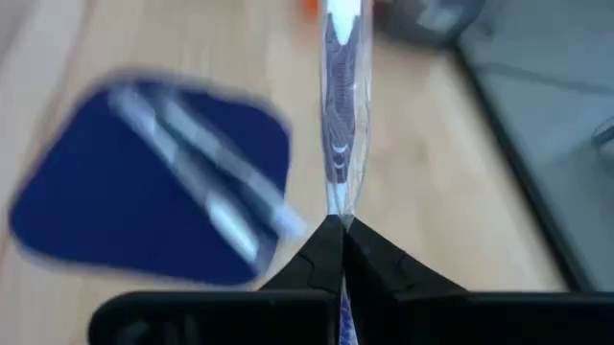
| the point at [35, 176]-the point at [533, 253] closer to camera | the point at [35, 176] |
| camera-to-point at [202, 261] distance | 230mm |
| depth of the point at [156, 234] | 230mm |
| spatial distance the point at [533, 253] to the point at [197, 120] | 375mm |
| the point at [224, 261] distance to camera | 234mm |
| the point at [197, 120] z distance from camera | 291mm |
